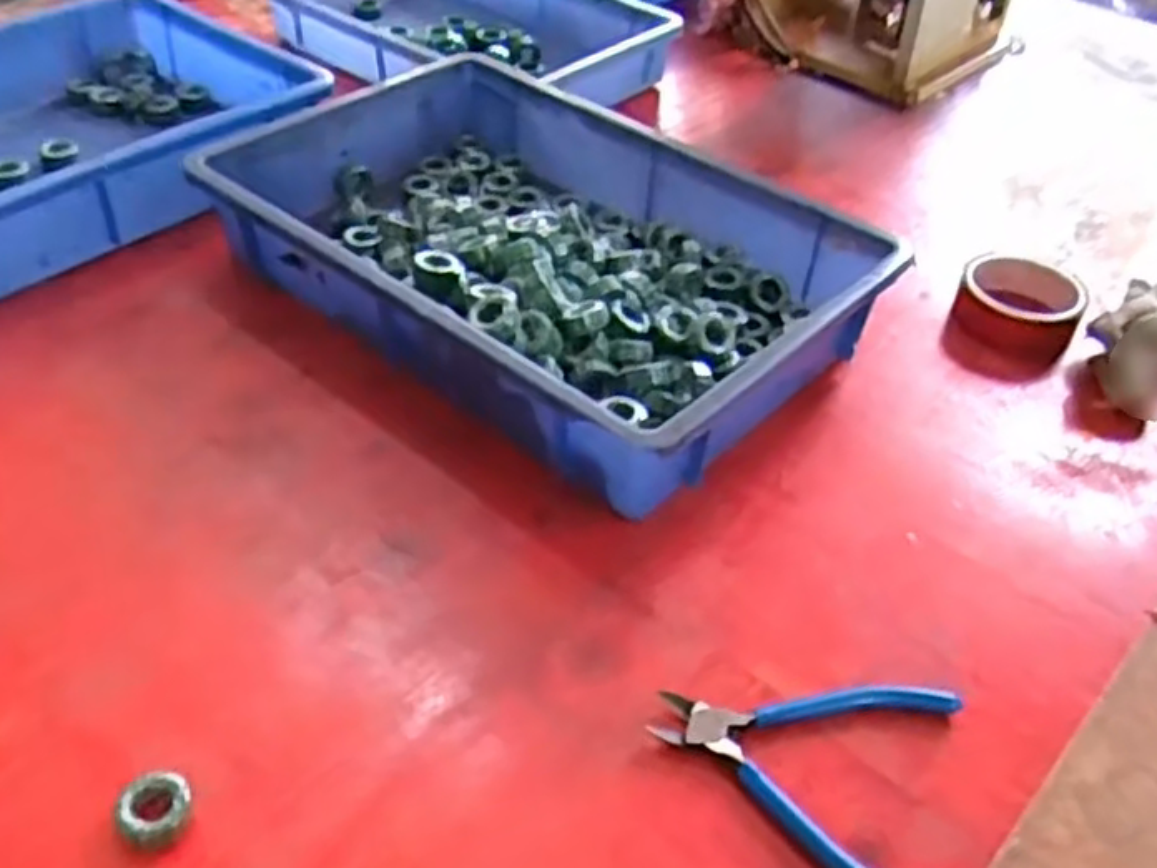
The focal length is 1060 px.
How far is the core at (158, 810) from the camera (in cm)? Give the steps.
Opposite edges: (153, 771), (153, 850)
Actual size ≈ 3.5 cm
Apparent size = 850 - 771 = 79 px
Distance = focal length * actual size / apparent size = 1060 * 3.5 / 79 = 47.0 cm
